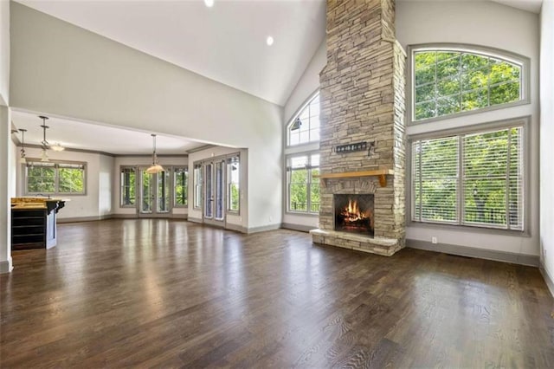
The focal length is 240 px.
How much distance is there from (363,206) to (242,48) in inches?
185

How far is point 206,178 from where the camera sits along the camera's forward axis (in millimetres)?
9156

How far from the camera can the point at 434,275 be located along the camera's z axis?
3584 millimetres

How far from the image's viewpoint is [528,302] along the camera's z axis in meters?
2.74

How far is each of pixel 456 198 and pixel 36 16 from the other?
7967mm

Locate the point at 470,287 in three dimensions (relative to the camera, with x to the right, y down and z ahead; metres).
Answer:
(2.55, 1.35, 3.18)

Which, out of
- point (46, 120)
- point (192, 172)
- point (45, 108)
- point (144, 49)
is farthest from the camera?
point (192, 172)

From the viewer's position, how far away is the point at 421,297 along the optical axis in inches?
113

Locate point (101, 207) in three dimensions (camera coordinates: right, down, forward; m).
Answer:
(-7.53, 0.99, 10.36)

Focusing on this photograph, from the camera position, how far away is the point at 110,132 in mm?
7070

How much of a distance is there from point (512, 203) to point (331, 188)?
10.6 ft

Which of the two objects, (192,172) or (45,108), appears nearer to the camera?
(45,108)

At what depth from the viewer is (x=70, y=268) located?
385 centimetres

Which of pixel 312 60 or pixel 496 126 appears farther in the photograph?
pixel 312 60

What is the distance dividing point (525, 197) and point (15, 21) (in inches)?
336

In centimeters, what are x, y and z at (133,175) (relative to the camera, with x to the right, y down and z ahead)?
(-665, -42, 1120)

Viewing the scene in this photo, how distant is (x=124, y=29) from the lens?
4.41m

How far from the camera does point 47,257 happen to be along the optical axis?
448 centimetres

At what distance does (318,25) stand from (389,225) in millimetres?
5338

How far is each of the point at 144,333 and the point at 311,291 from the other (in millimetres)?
1821

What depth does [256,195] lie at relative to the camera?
7.21m

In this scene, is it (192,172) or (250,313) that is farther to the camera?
(192,172)

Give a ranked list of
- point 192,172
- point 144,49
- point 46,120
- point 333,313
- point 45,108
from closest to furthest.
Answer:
point 333,313 < point 45,108 < point 144,49 < point 46,120 < point 192,172
